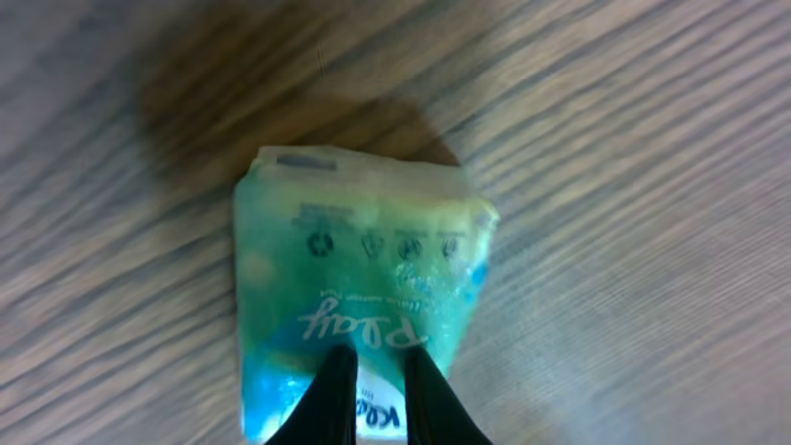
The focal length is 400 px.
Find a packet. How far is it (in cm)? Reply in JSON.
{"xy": [363, 228], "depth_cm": 8.2}
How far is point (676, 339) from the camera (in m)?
0.157
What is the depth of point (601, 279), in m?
0.133
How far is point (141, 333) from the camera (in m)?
0.110
